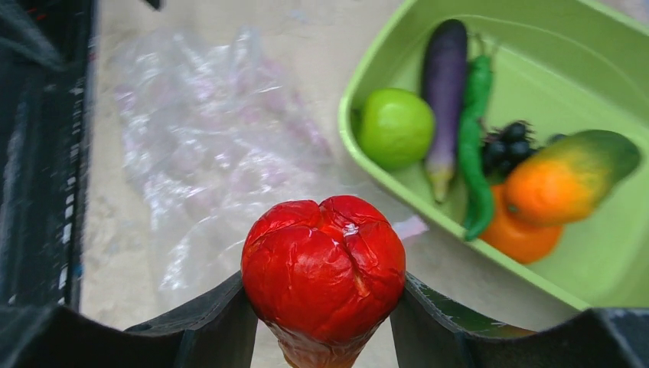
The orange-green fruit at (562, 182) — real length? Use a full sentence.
A ruler laid along the orange-green fruit at (562, 182) would read about 4.3 inches.
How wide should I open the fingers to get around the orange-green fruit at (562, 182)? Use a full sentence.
In reality, the orange-green fruit at (562, 182) is 2.4 inches wide.
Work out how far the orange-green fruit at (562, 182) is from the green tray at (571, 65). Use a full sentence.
Measured point to point, the orange-green fruit at (562, 182) and the green tray at (571, 65) are 8.3 inches apart.
